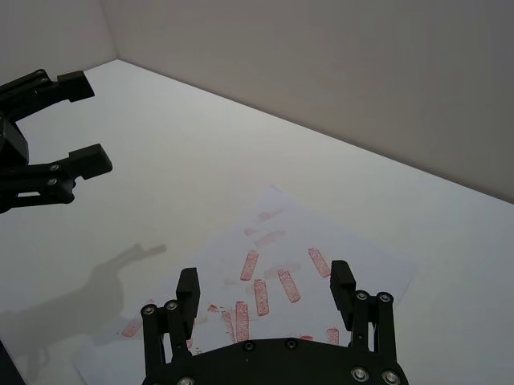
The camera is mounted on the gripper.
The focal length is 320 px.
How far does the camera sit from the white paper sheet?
~0.347 meters
